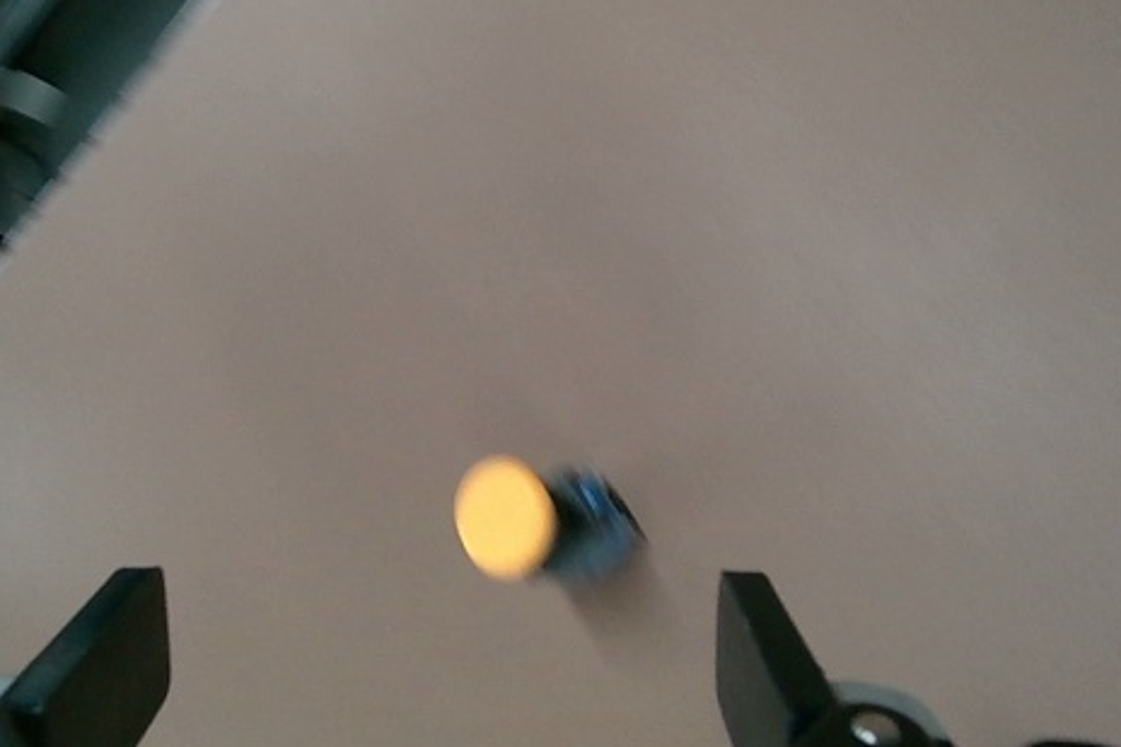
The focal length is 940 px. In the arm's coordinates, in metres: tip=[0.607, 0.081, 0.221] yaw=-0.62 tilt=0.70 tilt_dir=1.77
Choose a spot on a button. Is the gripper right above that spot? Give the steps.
Button: at (542, 525)
Going straight down, the gripper lands at: (799, 621)
Offset right in the image ≈ -0.063 m
Offset up in the image ≈ 0.033 m
Image right, in the arm's axes = (cos(yaw), sin(yaw)) = (cos(-0.62), sin(-0.62)) = (0.814, -0.581)
Image up, in the arm's axes = (-sin(yaw), cos(yaw)) = (0.581, 0.814)
Move = offset right × image right + offset up × image up = -0.063 × (0.814, -0.581) + 0.033 × (0.581, 0.814) = (-0.032, 0.063) m
New position = tip + move = (0.607, 0.081) + (-0.032, 0.063) = (0.575, 0.144) m
Distance to move = √((-0.032)² + 0.063²) = 0.071 m
Lined up (within 0.02 m)? 0.071 ≥ 0.02, so no
